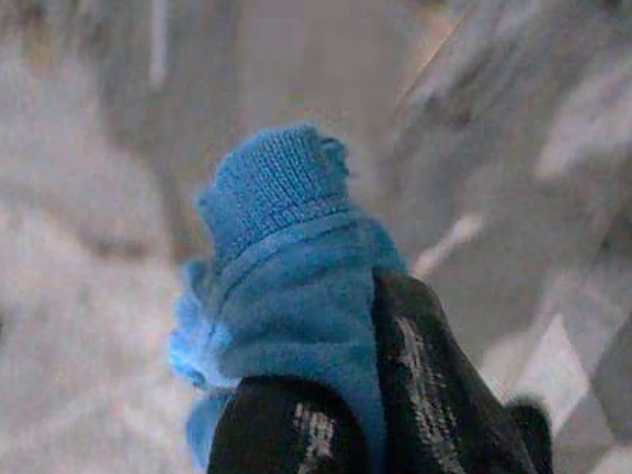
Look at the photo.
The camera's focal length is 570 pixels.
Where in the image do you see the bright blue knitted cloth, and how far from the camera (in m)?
column 283, row 258, 0.08 m
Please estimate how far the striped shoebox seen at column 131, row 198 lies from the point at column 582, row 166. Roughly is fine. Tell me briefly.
I can't see the striped shoebox here.
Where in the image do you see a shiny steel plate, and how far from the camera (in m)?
I'd need a view that shows the shiny steel plate, and this one doesn't.
